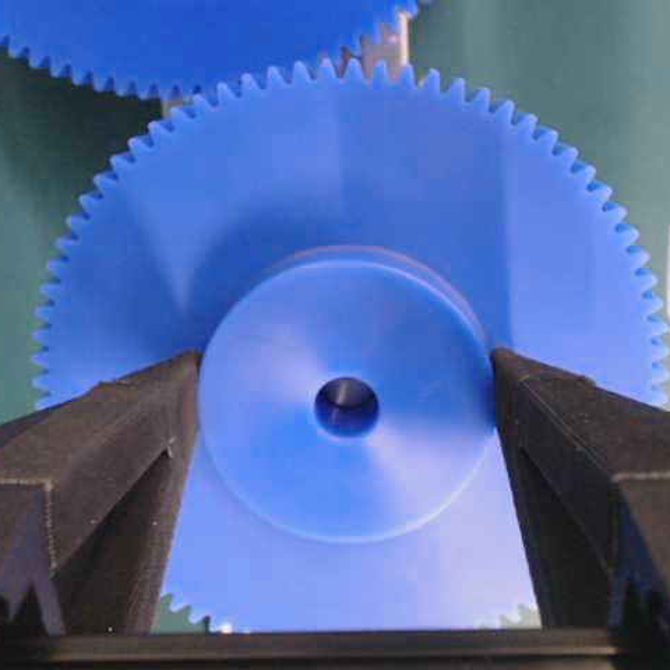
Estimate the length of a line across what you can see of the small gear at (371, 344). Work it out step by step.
Physical size ≈ 11.9 cm
Edges: (40, 350), (658, 340)
Size in the image = √((658 − 40)² + (350 − 340)²) = 618 px
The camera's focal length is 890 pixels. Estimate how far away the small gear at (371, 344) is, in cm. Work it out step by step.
Distance from the camera = focal length × physical size ÷ size in the image = 890 × 11.9 ÷ 618 = 17.1 cm
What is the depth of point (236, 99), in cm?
15.8
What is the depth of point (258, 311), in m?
0.153
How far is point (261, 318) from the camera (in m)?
0.153
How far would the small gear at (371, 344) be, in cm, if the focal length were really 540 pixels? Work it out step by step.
Distance from the camera = focal length × physical size ÷ size in the image = 540 × 11.9 ÷ 618 = 10.4 cm
